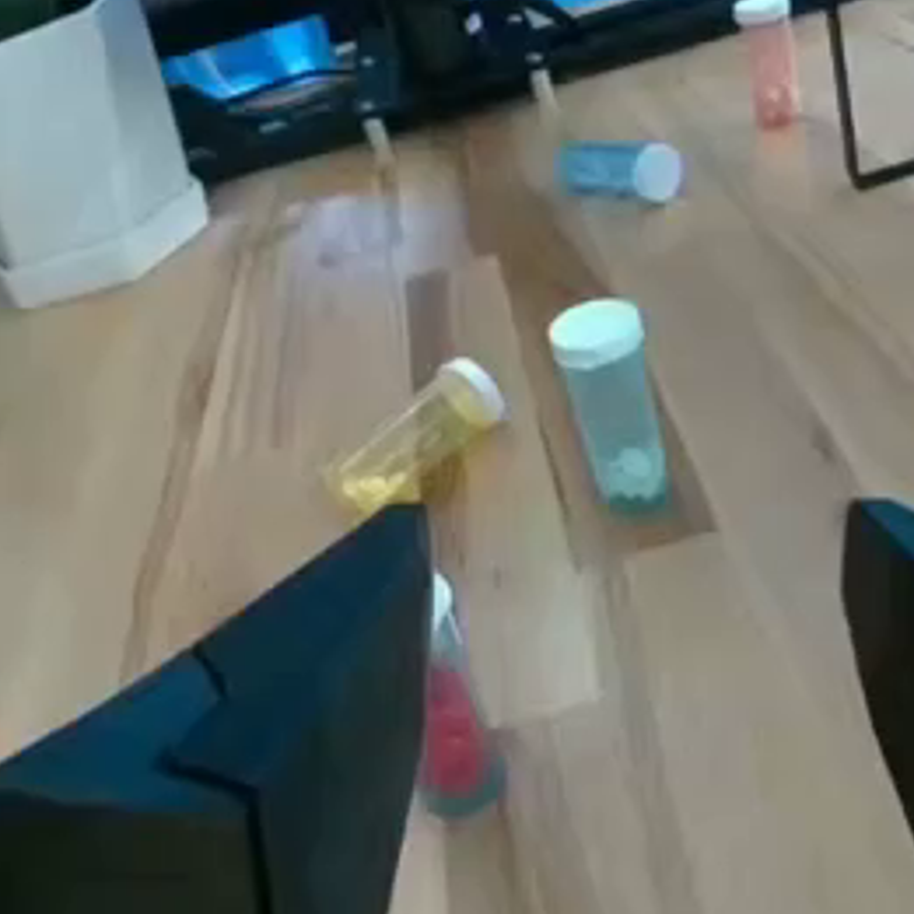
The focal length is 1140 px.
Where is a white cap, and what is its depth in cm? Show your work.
Pixel: (600, 330)
Edges: (550, 345), (642, 322)
Size in the image = sqrt((642 - 550)^2 + (345 - 322)^2) = 95 px
Physical size ≈ 2.7 cm
Depth = focal length * physical size / size in the image = 1140 * 2.7 / 95 = 32.4 cm
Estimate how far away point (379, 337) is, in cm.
47.9
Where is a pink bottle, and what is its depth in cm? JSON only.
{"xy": [761, 12], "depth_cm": 57.7}
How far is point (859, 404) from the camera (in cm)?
36.0
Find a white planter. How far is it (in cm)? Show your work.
Pixel: (29, 124)
Edges: (0, 48), (81, 291)
Size in the image = sqrt((81 - 0)^2 + (291 - 48)^2) = 256 px
Physical size ≈ 12.9 cm
Depth = focal length * physical size / size in the image = 1140 * 12.9 / 256 = 57.4 cm
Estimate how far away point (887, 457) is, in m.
0.34
